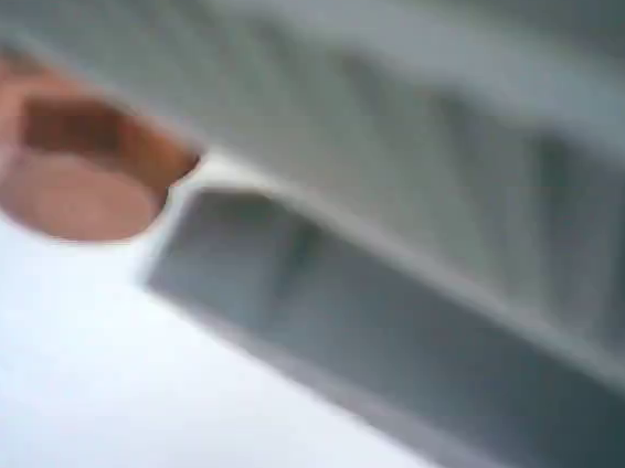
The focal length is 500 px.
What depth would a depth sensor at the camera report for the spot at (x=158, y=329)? About 25.4 cm.
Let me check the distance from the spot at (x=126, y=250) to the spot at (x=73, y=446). About 10.8 cm.
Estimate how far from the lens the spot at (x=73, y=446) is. About 22.0 cm.
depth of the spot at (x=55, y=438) About 22.3 cm.
